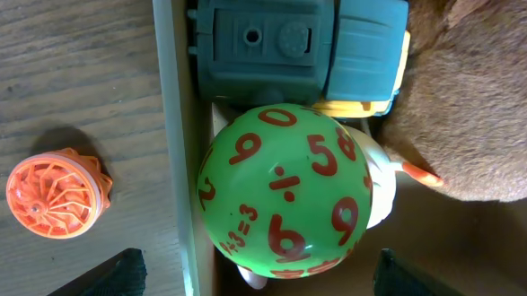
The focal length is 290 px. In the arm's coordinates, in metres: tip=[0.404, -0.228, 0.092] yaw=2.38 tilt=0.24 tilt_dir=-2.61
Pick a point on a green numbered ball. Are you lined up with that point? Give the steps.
Green numbered ball: at (284, 192)
Spot straight below the gripper: (251, 264)
Error right in the picture ≈ 0.010 m
Error up in the picture ≈ 0.025 m
Picture right, in the arm's axes = (cos(yaw), sin(yaw)) = (cos(2.38), sin(2.38)) = (-0.724, 0.690)
Picture up, in the arm's axes = (-sin(yaw), cos(yaw)) = (-0.690, -0.724)
Move = error right * picture right + error up * picture up = 0.010 * (-0.724, 0.690) + 0.025 * (-0.690, -0.724) = (-0.024, -0.011) m
Target = tip + move = (0.404, -0.228) + (-0.024, -0.011) = (0.380, -0.239) m
Distance to move = sqrt((-0.024)^2 + (-0.011)^2) = 0.026 m
Lined up (within 0.02 m)? 0.026 >= 0.02, so no
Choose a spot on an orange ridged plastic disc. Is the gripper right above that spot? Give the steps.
Orange ridged plastic disc: at (57, 192)
Spot straight below the gripper: (251, 264)
Error right in the picture ≈ -0.105 m
Error up in the picture ≈ 0.000 m
Picture right, in the arm's axes = (cos(yaw), sin(yaw)) = (cos(2.38), sin(2.38)) = (-0.724, 0.690)
Picture up, in the arm's axes = (-sin(yaw), cos(yaw)) = (-0.690, -0.724)
Move = error right * picture right + error up * picture up = -0.105 * (-0.724, 0.690) + 0.000 * (-0.690, -0.724) = (0.076, -0.072) m
Target = tip + move = (0.404, -0.228) + (0.076, -0.072) = (0.480, -0.300) m
Distance to move = sqrt(0.076^2 + (-0.072)^2) = 0.105 m
Lined up (within 0.02 m)? 0.105 >= 0.02, so no
